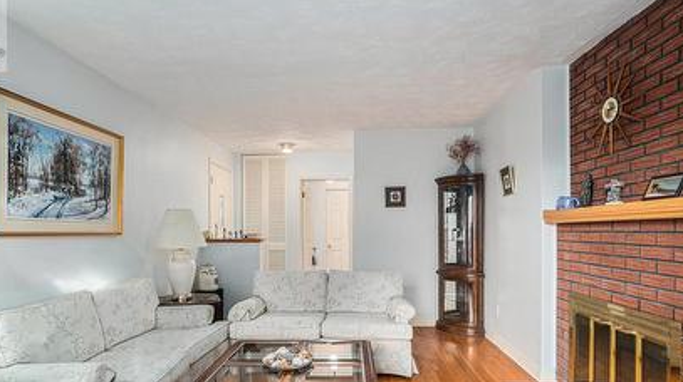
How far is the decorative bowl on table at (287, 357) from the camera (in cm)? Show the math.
Endpoints: (261, 359), (312, 358)
Real size ≈ 30.6 cm
Size in pixels = √((312 − 261)² + (359 − 358)²) = 51 px
Focal length ≈ 410 px
Depth = focal length × real size ÷ size in pixels = 410 × 30.6 ÷ 51 = 246.0 cm
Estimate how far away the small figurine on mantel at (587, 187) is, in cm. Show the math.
Endpoints: (588, 173), (585, 206)
Real size ≈ 23.2 cm
Size in pixels = √((588 − 585)² + (206 − 173)²) = 33 px
Depth = focal length × real size ÷ size in pixels = 410 × 23.2 ÷ 33 = 288.2 cm
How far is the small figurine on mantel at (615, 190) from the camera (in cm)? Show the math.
Endpoints: (614, 178), (614, 203)
Real size ≈ 15.2 cm
Size in pixels = 203 − 178 = 25 px
Depth = focal length × real size ÷ size in pixels = 410 × 15.2 ÷ 25 = 249.3 cm
